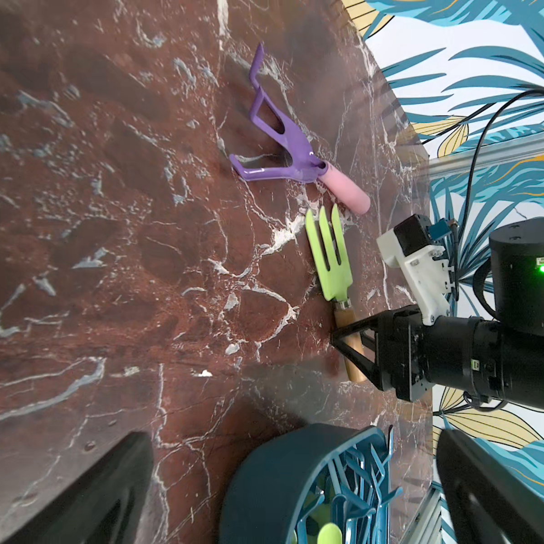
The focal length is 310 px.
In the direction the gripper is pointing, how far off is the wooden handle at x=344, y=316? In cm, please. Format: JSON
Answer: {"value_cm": 22.3}
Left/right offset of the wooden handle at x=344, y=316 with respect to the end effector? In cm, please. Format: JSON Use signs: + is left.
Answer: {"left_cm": -5.7}
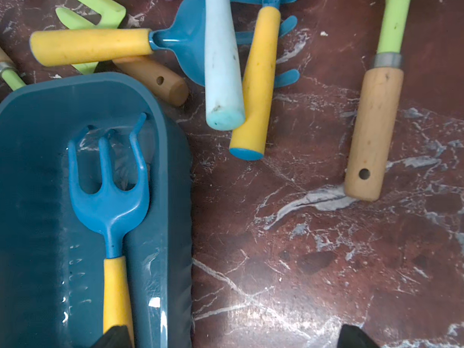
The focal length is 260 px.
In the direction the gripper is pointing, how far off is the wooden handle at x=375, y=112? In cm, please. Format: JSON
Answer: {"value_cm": 10.8}
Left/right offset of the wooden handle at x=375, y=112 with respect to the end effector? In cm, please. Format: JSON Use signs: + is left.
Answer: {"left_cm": -9.1}
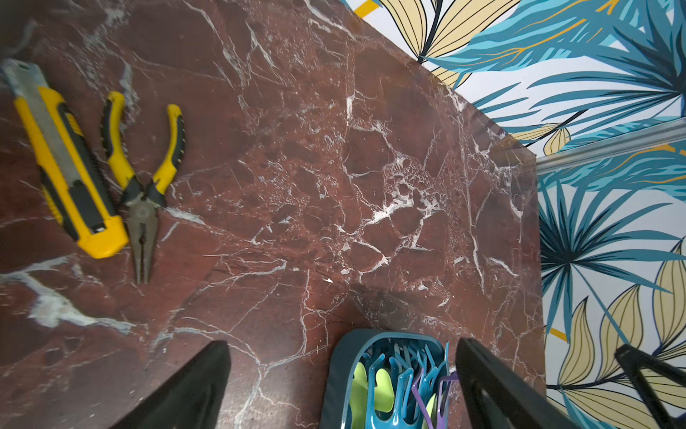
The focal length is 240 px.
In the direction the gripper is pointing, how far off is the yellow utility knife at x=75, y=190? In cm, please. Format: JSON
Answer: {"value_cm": 11.8}
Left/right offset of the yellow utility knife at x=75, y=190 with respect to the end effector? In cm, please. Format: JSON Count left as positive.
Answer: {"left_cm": 21.5}
